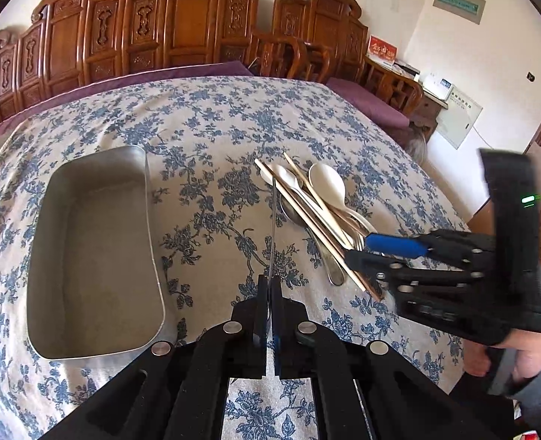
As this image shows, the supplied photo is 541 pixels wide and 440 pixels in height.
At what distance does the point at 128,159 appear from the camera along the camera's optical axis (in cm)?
21.7

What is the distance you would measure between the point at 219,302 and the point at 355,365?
5.66 inches

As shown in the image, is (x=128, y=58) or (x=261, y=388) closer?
(x=261, y=388)

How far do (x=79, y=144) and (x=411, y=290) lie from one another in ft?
1.54

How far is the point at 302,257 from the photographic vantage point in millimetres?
231

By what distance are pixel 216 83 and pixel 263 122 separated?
0.774 feet

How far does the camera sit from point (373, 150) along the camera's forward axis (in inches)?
16.68

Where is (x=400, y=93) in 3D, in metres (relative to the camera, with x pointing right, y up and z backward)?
(0.780, 0.762, -1.063)

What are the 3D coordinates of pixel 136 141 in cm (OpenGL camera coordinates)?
(-20.9, 12.4, -29.9)

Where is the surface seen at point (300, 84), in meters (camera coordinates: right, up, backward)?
(0.091, 0.413, -0.610)

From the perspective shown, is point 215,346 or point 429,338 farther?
point 429,338

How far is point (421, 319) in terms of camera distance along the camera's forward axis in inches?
3.93

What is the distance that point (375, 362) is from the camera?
56 millimetres

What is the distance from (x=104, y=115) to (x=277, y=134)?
0.35 m

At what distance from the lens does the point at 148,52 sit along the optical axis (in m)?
0.80

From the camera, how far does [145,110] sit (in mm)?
363

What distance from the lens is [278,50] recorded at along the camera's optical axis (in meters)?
0.74

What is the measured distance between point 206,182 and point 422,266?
0.994ft

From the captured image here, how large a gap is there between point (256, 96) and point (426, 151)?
5.498 feet

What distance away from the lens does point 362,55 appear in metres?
1.20

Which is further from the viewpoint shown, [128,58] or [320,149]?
[128,58]

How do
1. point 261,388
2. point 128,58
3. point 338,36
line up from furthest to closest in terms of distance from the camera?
point 338,36 → point 128,58 → point 261,388

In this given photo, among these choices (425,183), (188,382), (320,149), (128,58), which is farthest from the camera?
(128,58)
